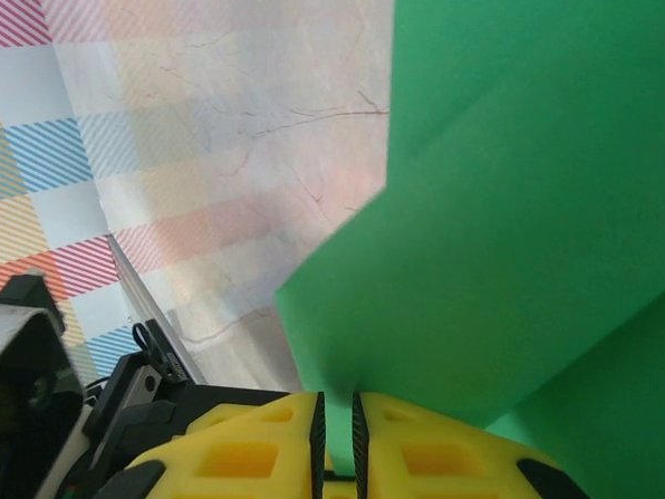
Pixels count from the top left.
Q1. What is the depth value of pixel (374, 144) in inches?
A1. 4.0 inches

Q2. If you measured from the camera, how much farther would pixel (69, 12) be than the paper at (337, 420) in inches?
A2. 9.6 inches

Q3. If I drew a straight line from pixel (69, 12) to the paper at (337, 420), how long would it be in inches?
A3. 15.6 inches

